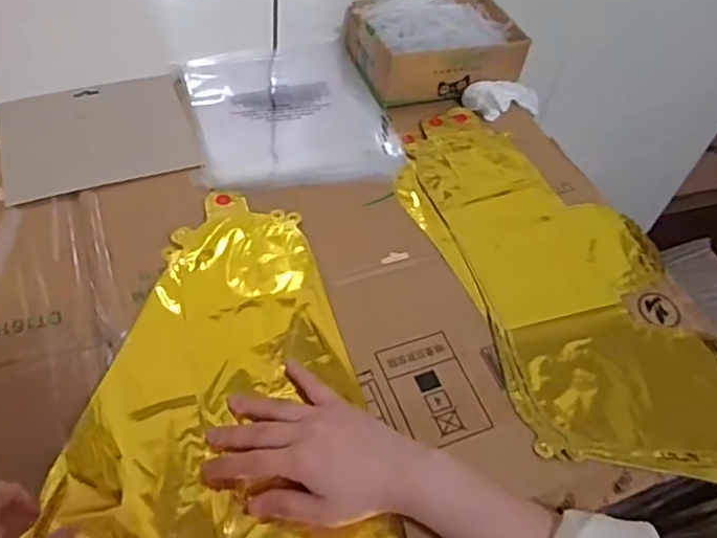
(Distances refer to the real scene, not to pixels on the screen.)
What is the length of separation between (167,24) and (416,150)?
0.32 m

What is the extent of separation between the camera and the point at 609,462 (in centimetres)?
52.3

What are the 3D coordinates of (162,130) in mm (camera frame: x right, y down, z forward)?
(-215, -153, 681)

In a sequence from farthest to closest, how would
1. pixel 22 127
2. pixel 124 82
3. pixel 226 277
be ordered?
pixel 124 82, pixel 22 127, pixel 226 277

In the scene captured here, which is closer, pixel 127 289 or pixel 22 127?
pixel 127 289

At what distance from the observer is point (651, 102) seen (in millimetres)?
1507

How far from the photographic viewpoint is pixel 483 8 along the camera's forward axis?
0.81 meters

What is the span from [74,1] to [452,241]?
0.47m

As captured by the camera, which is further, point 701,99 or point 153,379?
point 701,99

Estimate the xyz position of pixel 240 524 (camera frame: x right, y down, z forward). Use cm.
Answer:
(-8.3, 17.5, 45.7)

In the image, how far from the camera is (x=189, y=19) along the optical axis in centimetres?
71.6

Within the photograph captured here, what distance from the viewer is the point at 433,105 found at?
0.75 m

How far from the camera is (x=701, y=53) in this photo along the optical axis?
135.0cm

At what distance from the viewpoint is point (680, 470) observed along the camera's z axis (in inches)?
20.83

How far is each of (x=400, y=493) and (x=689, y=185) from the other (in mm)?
1847

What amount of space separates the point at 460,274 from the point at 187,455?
0.29 metres

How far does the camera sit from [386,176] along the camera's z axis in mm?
687

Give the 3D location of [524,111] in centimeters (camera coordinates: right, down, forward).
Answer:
(20.1, -19.3, 77.3)

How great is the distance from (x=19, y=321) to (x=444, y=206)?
0.41m

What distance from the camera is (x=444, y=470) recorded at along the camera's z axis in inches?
17.75

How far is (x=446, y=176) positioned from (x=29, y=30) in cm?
47.5

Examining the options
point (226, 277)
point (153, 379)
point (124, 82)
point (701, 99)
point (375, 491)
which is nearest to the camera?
point (375, 491)

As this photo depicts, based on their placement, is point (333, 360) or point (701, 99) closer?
point (333, 360)
